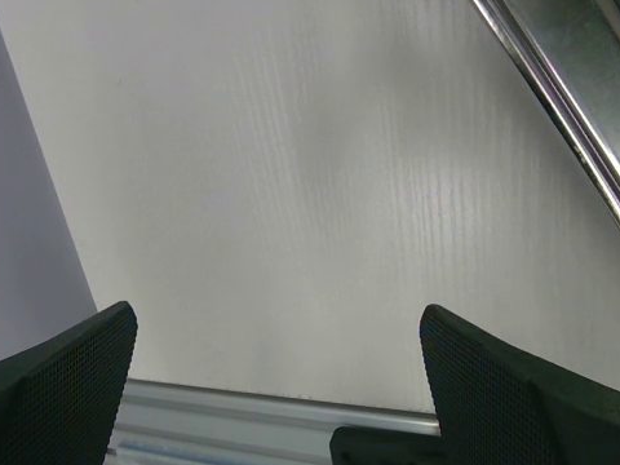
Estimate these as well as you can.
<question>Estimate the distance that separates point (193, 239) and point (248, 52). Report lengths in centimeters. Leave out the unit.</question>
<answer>11.1</answer>
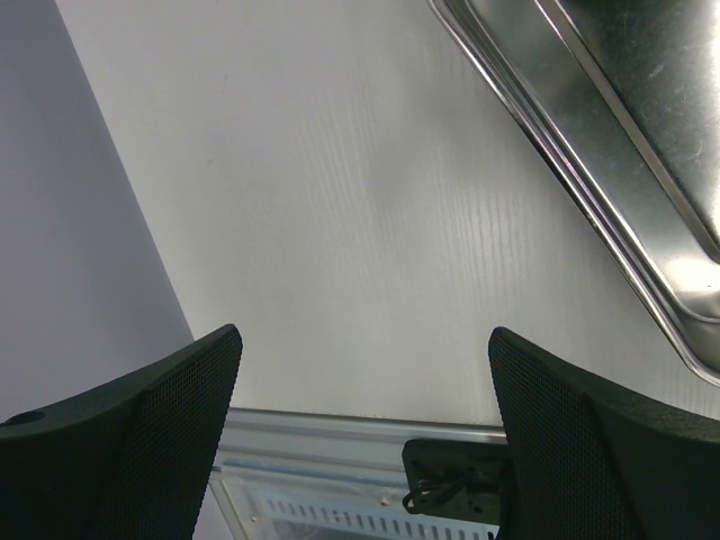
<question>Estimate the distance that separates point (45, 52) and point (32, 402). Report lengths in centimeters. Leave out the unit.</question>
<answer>22.5</answer>
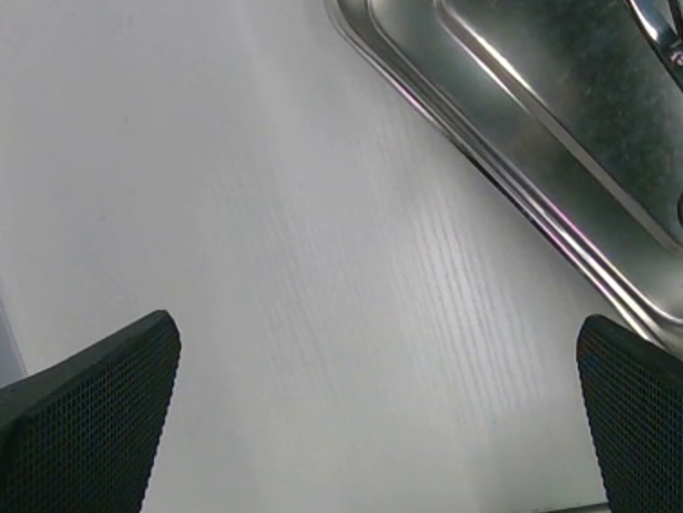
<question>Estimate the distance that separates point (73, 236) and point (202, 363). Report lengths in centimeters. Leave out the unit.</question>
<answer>9.5</answer>
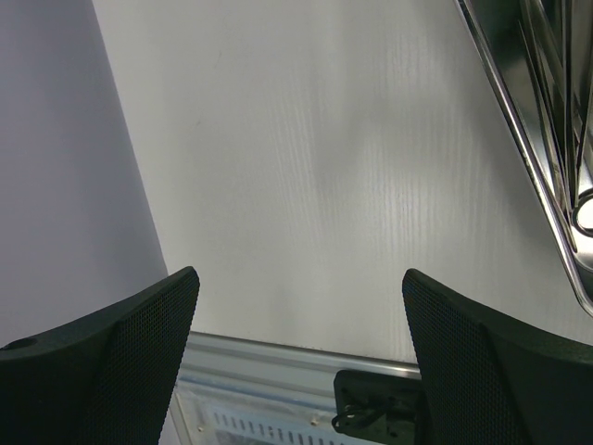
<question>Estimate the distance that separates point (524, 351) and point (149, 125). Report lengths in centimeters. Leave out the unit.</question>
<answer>30.5</answer>
